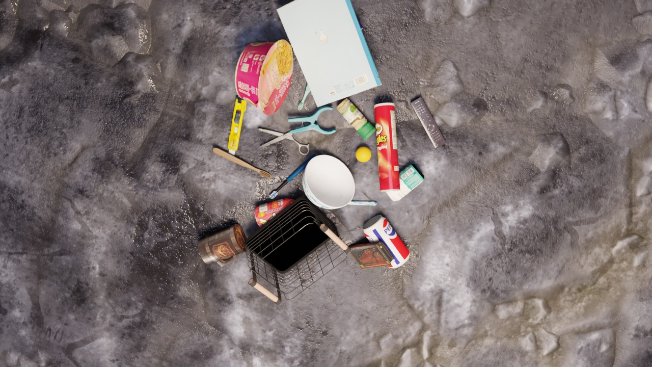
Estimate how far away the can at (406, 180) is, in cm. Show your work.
Edge pixels: (388, 195), (418, 171)
Actual span ≈ 10.0 cm
Span in pixels = sqrt((418 - 388)^2 + (195 - 171)^2) = 38 px
Focal length ≈ 470 px
Depth = focal length * actual span / span in pixels = 470 * 10.0 / 38 = 123.7 cm
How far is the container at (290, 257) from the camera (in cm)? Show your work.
Edge pixels: (249, 284), (332, 221)
Actual span ≈ 26.4 cm
Span in pixels = sqrt((332 - 249)^2 + (284 - 221)^2) = 104 px
Depth = focal length * actual span / span in pixels = 470 * 26.4 / 104 = 119.3 cm
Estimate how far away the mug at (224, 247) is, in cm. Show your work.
Edge pixels: (200, 257), (245, 236)
Actual span ≈ 13.4 cm
Span in pixels = sqrt((245 - 200)^2 + (257 - 236)^2) = 50 px
Depth = focal length * actual span / span in pixels = 470 * 13.4 / 50 = 126.0 cm
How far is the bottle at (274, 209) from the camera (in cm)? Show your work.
Edge pixels: (258, 225), (292, 198)
Actual span ≈ 11.4 cm
Span in pixels = sqrt((292 - 258)^2 + (225 - 198)^2) = 43 px
Depth = focal length * actual span / span in pixels = 470 * 11.4 / 43 = 124.6 cm
